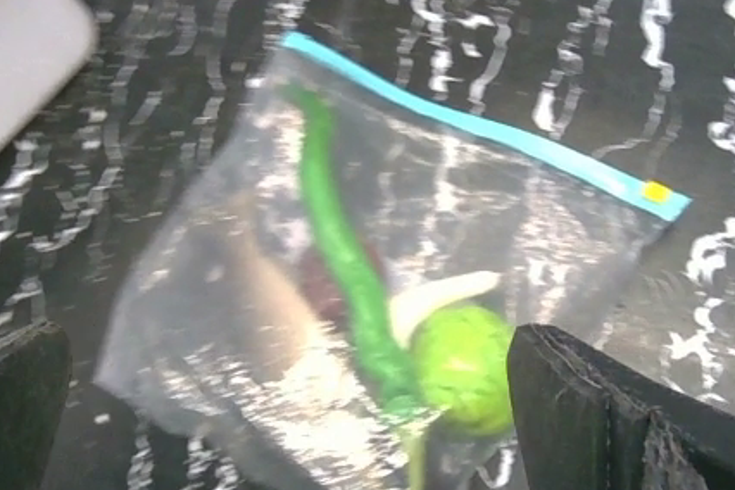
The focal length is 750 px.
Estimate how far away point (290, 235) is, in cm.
47.7
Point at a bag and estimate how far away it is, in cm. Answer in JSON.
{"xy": [390, 226], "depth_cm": 46.2}
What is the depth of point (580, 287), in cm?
42.3
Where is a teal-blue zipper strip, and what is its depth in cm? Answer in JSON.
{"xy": [649, 195], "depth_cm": 42.4}
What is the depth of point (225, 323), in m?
0.47
